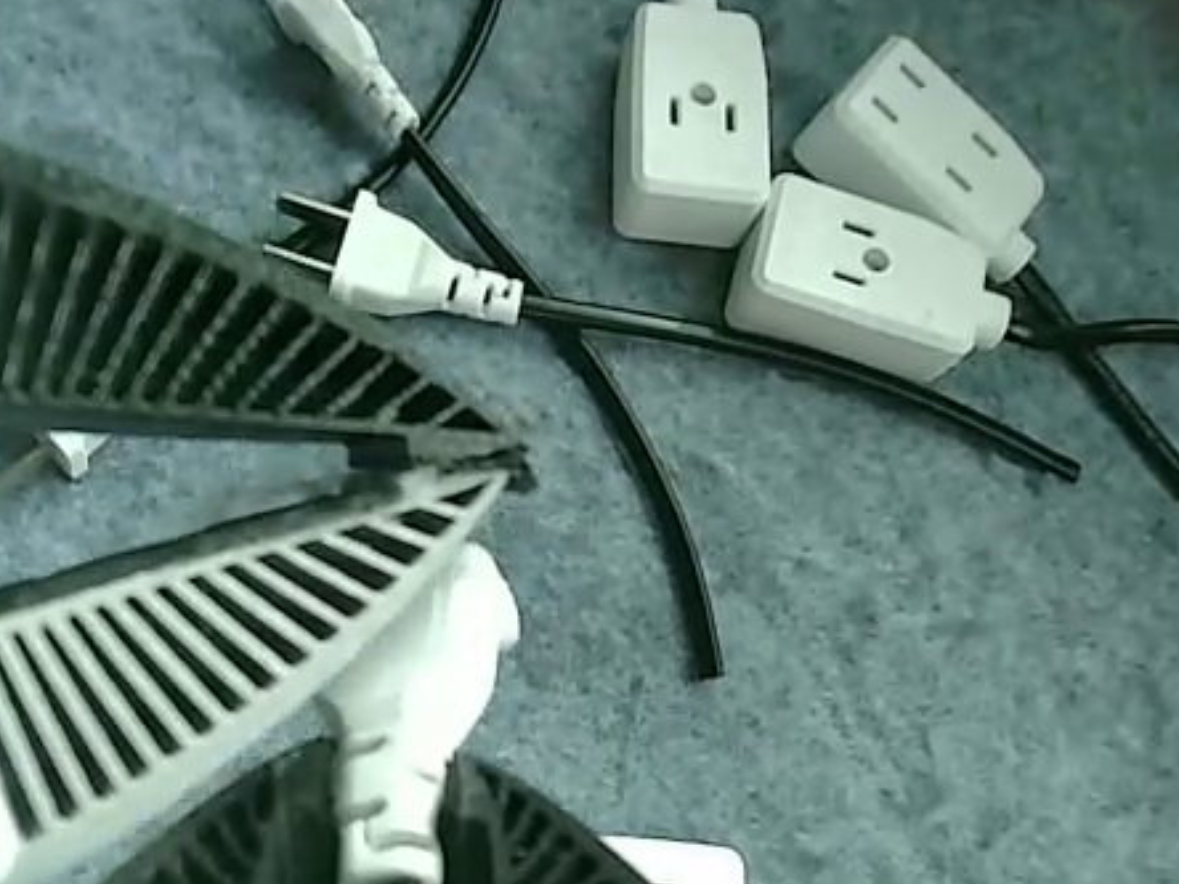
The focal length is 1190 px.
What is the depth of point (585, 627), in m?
0.235
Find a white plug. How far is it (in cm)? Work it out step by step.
Location: (901, 136)
Opposite edges: (843, 90), (1027, 263)
Size in the image = sqrt((1027 - 843)^2 + (263 - 90)^2) = 253 px
Actual size ≈ 5.6 cm
Distance from the camera = focal length * actual size / size in the image = 1190 * 5.6 / 253 = 26.3 cm
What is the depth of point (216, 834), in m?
0.103
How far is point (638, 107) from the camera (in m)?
0.247
